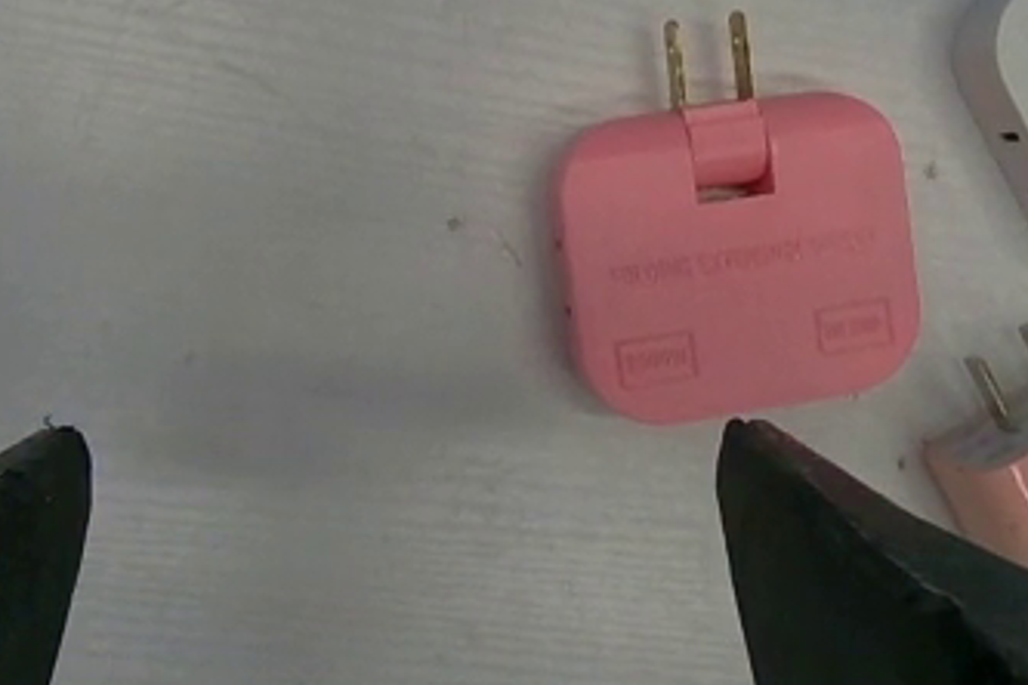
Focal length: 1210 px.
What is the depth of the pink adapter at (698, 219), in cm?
22.0
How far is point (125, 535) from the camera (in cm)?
22.5
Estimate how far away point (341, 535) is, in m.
0.23
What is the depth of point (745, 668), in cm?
23.8
